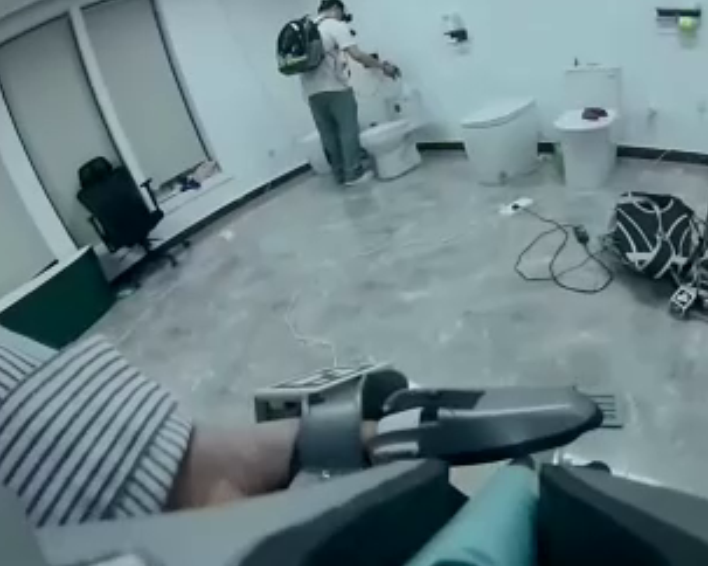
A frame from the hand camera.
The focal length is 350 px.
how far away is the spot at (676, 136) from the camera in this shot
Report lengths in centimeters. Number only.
164.5

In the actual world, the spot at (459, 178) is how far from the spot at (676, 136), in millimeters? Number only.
1675

